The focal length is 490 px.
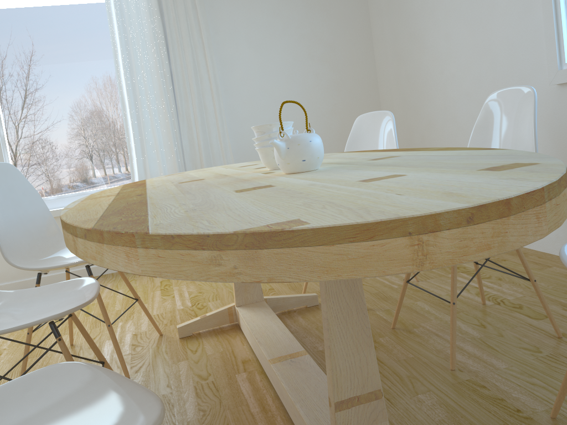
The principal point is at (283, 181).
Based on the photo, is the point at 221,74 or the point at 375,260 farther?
the point at 221,74

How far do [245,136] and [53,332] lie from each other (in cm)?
277

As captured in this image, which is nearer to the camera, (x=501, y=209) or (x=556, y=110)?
(x=501, y=209)

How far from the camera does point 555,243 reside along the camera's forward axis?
2628 mm

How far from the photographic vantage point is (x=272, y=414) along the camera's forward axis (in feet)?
4.93

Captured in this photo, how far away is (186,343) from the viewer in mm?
2153

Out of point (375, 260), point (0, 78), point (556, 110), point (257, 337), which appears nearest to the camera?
point (375, 260)

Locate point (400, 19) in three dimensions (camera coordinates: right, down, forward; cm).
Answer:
(89, -123, 373)

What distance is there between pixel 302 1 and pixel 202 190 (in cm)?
313

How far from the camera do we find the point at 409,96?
378 centimetres

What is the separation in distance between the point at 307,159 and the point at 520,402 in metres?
0.91

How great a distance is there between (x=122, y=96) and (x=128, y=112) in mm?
132

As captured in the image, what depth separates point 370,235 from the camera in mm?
567

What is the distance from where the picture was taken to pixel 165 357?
6.67 ft

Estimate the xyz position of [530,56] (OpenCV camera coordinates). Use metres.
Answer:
(1.30, -0.66, 2.58)

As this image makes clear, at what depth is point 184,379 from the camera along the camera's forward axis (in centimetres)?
181

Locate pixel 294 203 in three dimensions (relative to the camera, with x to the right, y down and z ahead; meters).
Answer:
(0.02, 0.04, 0.80)

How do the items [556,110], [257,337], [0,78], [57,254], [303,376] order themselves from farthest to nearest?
1. [0,78]
2. [556,110]
3. [57,254]
4. [257,337]
5. [303,376]

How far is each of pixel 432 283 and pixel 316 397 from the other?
1266 millimetres

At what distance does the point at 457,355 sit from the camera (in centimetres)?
170

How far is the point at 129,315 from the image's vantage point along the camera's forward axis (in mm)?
2642

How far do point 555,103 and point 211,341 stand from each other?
2039mm
